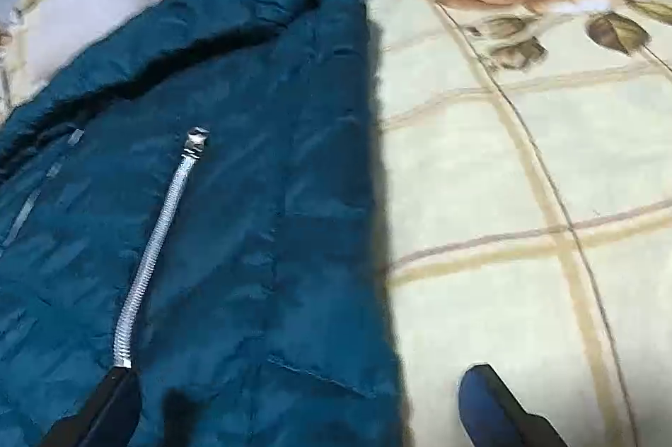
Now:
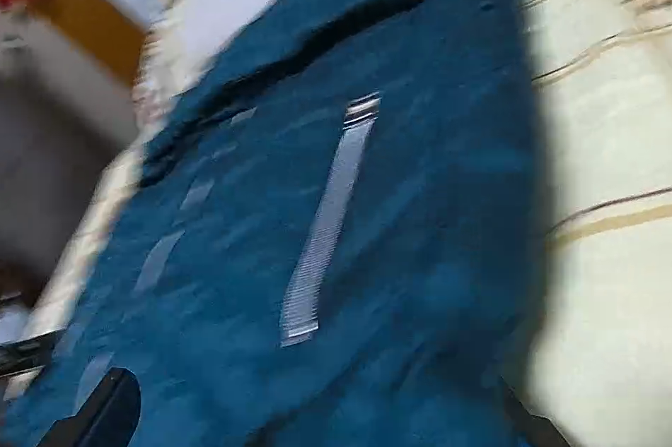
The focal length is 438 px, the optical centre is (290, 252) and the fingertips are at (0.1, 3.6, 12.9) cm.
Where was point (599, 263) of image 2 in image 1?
[425, 304]
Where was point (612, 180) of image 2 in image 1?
[444, 226]
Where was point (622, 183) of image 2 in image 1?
[454, 230]
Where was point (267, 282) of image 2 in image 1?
[90, 314]
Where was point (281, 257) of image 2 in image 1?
[106, 288]
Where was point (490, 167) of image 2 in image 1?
[328, 208]
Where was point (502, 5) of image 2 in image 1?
[356, 50]
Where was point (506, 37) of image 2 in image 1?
[355, 81]
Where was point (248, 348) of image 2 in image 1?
[68, 383]
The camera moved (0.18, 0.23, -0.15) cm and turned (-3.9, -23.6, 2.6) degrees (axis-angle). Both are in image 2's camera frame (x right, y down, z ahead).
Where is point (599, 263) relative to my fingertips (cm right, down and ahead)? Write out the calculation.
In image 1: (425, 304)
Lens distortion: too large to triangulate
Depth by eye ≈ 11.3 cm
Right of the camera ≈ 9.7 cm
Down from the camera ≈ 0.4 cm
From the fingertips = (right, down, depth) − fingertips = (9.7, 0.4, 11.3) − (0.1, 3.6, 12.9) = (9.6, -3.2, -1.6) cm
Is that point where the fingertips would close? no
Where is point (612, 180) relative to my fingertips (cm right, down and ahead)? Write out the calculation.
In image 1: (444, 226)
Lens distortion: too large to triangulate
Depth by eye ≈ 12.3 cm
Right of the camera ≈ 11.4 cm
Down from the camera ≈ -2.6 cm
From the fingertips = (right, down, depth) − fingertips = (11.4, -2.6, 12.3) − (0.1, 3.6, 12.9) = (11.3, -6.2, -0.6) cm
Is that point where the fingertips would close? no
